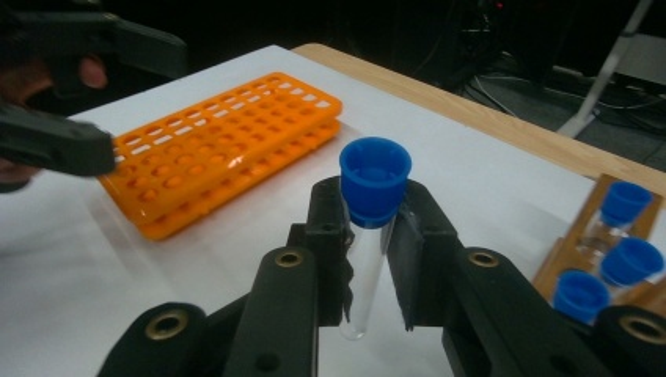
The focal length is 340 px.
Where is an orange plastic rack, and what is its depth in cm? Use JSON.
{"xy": [200, 154], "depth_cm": 32.0}
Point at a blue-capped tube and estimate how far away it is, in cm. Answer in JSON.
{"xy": [376, 161], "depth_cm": 7.4}
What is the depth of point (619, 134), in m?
1.43
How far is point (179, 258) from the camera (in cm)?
29.2
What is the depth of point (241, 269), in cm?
28.2
